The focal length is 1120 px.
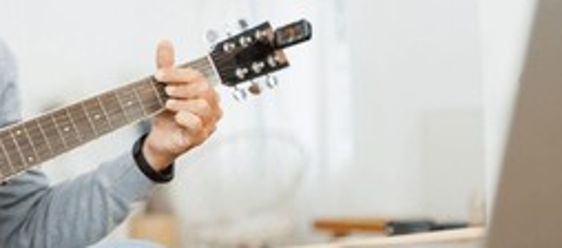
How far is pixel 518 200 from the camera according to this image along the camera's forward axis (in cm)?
44

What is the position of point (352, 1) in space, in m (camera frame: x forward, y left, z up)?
(5.12, -0.32, 0.56)

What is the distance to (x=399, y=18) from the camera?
5021 millimetres

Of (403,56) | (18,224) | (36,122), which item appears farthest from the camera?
(403,56)

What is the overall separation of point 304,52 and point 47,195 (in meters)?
4.15

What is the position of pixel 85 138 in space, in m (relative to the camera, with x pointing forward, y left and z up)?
(1.13, 0.20, -0.02)

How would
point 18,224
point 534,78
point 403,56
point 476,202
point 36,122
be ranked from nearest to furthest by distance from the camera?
point 534,78
point 36,122
point 18,224
point 476,202
point 403,56

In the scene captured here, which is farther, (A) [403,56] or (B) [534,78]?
(A) [403,56]

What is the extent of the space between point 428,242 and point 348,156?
4447 mm

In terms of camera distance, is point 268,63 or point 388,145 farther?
point 388,145

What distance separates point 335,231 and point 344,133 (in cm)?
83

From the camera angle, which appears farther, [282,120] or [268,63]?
[282,120]

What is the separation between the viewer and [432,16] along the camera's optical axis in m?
4.91

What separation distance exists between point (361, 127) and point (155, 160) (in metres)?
4.03

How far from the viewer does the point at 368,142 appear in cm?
518

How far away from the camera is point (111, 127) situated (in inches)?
45.2

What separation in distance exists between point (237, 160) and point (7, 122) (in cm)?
416

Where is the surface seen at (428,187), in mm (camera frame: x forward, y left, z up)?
(4948, -622, -267)

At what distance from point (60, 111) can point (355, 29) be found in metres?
4.09

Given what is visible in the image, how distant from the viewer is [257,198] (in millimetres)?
5349

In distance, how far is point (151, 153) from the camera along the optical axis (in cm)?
119

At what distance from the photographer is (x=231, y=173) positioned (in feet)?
17.9

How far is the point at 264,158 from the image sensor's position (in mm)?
5419
